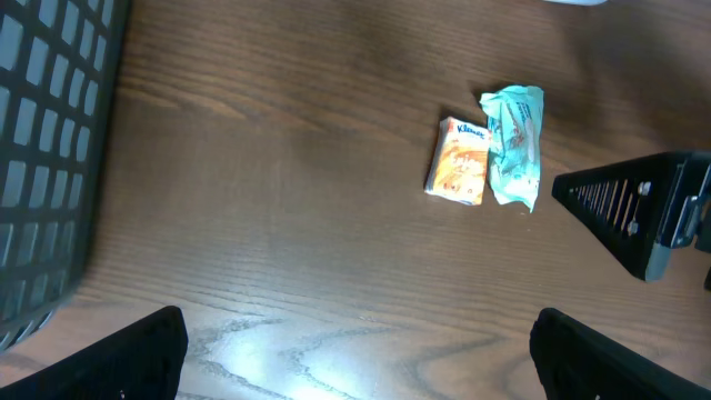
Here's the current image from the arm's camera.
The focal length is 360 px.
Q1. Width of the teal packet seen at (512, 106) please.
A1. 44 millimetres

Q2. narrower than 74 millimetres, the orange packet seen at (458, 172)?
A2. yes

Q3. Which of these two is the bigger thing: the orange packet seen at (458, 172), the teal packet seen at (512, 106)?
A3. the teal packet

Q4. Depth of the orange packet seen at (458, 172) from the viewer?
A4. 333 millimetres

Q5. The teal packet seen at (512, 106) is how far from the orange packet seen at (458, 172)?
A5. 82 millimetres

Q6. what depth is the teal packet seen at (512, 106) at
A6. 337 millimetres

